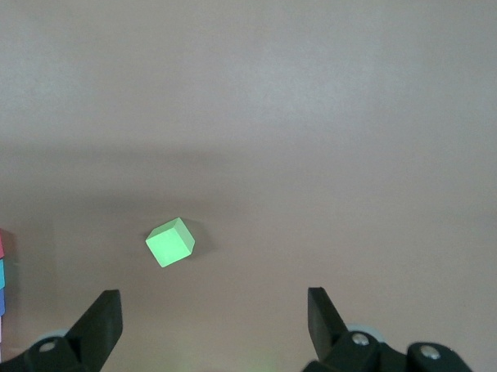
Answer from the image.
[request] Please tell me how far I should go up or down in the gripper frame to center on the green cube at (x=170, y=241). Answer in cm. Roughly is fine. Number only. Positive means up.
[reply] -10
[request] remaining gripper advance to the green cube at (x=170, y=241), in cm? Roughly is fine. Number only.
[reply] 39
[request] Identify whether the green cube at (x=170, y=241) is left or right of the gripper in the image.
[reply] left
